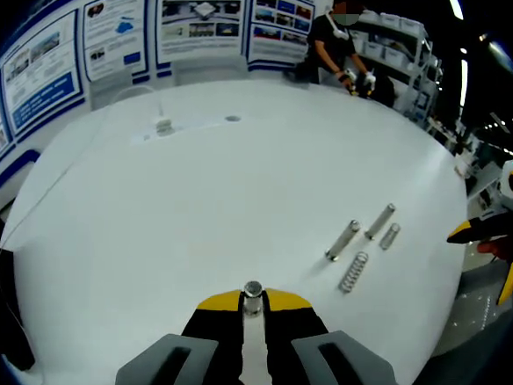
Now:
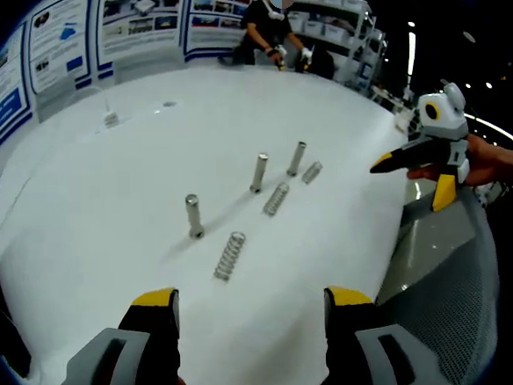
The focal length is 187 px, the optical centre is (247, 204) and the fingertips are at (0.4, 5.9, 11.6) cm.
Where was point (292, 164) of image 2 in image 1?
[372, 227]
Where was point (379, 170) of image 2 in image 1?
[456, 241]
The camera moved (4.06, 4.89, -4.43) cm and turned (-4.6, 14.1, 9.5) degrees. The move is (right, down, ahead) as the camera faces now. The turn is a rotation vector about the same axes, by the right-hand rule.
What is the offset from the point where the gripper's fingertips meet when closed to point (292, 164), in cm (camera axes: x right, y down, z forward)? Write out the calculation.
Match in image 1: (372, 227)
Lens distortion: large, but it has little effect on this depth
Without the rotation = (372, 227) rotated by (4.6, -14.1, -9.5) degrees = (314, 195)
Shift in y = 195 - 164 = 31 px
Pixels from centre = 195 - 204 = -9 px
Depth = (focal length * move down - pixels from centre * move ahead) / shift = (187 * 4.89 - (-9) * (-4.43)) / 31 = (914.43 - 39.87) / 31 = 874.56 / 31 = 28.2 cm
Right of the camera = (x - centre x) * depth / focal length = (292 - 247) * 28.2 / 187 = 6.8 cm
Down from the camera = (y - centre y) * depth / focal length = (164 - 204) * 28.2 / 187 = -6.0 cm
Offset = (right, down, depth) - fingertips = (6.8, -6.0, 28.2) - (0.4, 5.9, 11.6) = (6.4, -11.9, 16.6) cm
Between the fingers? no
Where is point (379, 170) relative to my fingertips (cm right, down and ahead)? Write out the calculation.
Match in image 1: (456, 241)
Lens distortion: too large to triangulate
Depth ~ 23.8 cm
Right of the camera ~ 20.9 cm
Down from the camera ~ -5.2 cm
Offset = (right, down, depth) - fingertips = (20.9, -5.2, 23.8) - (0.4, 5.9, 11.6) = (20.5, -11.1, 12.2) cm
Between the fingers? no
